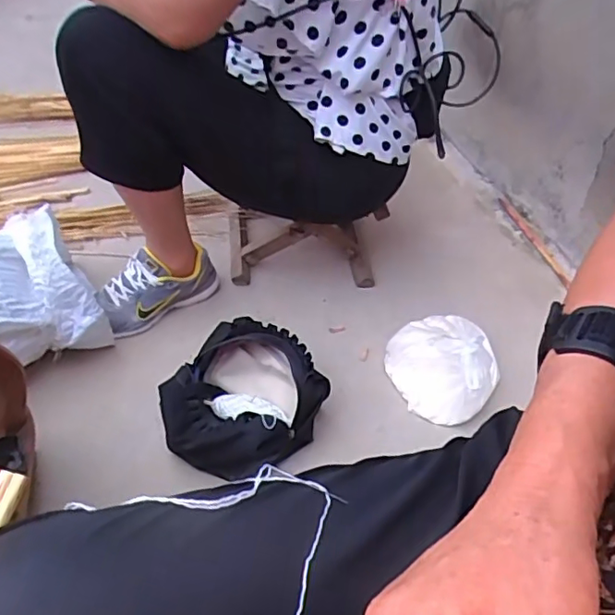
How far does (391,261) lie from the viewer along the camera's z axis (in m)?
1.156

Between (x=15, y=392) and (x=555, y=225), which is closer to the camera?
(x=15, y=392)

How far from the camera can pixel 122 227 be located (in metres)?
1.130

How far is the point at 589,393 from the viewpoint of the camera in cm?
24.7

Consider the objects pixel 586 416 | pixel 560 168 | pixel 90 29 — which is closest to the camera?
pixel 586 416

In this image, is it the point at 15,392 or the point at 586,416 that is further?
the point at 15,392

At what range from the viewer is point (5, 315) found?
2.579 feet

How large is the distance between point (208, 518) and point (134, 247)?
95.7 centimetres

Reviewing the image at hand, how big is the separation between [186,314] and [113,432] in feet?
0.821

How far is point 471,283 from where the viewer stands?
3.840 feet

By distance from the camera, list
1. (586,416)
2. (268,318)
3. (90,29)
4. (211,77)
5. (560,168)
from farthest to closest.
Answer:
(560,168), (268,318), (211,77), (90,29), (586,416)

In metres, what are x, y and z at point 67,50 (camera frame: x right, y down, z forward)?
(-0.272, -0.292, 0.637)

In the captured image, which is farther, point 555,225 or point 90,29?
point 555,225

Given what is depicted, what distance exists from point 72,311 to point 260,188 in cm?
33.3

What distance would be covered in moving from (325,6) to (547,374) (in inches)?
24.11

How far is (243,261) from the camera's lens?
3.564 ft

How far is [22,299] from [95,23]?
38.8 cm

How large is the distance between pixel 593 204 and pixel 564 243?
11.3 cm

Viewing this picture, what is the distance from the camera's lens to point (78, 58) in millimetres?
646

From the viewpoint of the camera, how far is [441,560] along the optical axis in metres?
0.198

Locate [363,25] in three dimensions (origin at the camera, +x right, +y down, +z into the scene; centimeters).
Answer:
(7.4, -37.3, 74.2)

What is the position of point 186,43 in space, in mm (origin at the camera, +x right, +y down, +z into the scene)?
(-144, -313, 666)

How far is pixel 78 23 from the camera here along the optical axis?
627 millimetres
